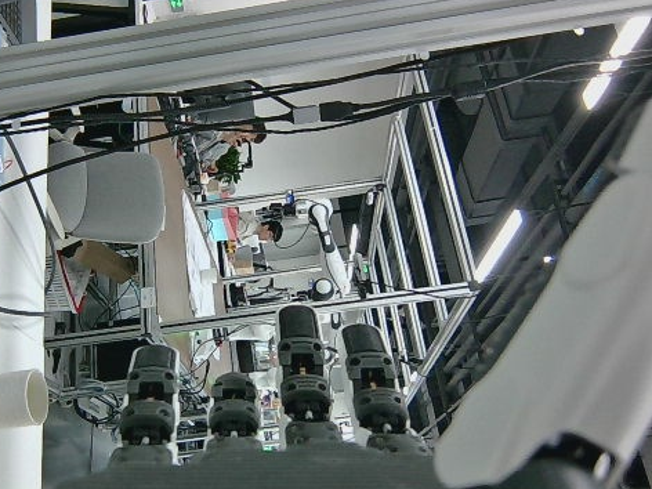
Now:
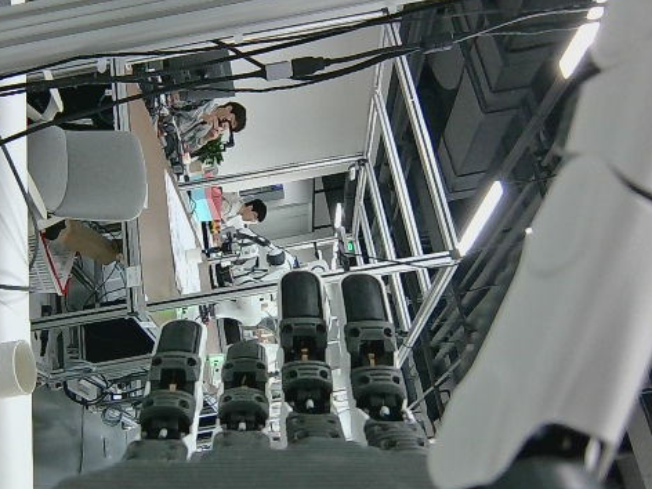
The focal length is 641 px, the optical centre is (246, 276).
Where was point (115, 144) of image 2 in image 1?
[134, 167]
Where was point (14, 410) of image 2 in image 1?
[24, 440]
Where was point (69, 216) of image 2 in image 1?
[86, 236]
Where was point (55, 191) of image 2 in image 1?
[74, 211]
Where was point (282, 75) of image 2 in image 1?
[310, 119]
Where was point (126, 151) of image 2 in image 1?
[145, 174]
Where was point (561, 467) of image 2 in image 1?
on the gripper
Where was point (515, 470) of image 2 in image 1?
on the gripper
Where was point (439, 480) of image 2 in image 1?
on the gripper
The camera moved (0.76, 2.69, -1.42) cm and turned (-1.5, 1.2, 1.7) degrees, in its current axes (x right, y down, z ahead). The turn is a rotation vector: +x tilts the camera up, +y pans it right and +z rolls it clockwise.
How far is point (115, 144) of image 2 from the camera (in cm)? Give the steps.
In image 1: (134, 167)
Lens distortion: small
Corrected for the turn = (134, 167) rotated by (1.5, -1.2, -1.7) degrees = (116, 153)
Parallax in y = 153 - 144 = 9 px, too small to triangulate
Depth ~ 206.3 cm
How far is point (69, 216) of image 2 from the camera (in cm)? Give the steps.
In image 1: (86, 236)
Lens distortion: small
Corrected for the turn = (86, 236) rotated by (1.5, -1.2, -1.7) degrees = (70, 224)
Parallax in y = 224 - 216 = 8 px, too small to triangulate
Depth ~ 192.6 cm
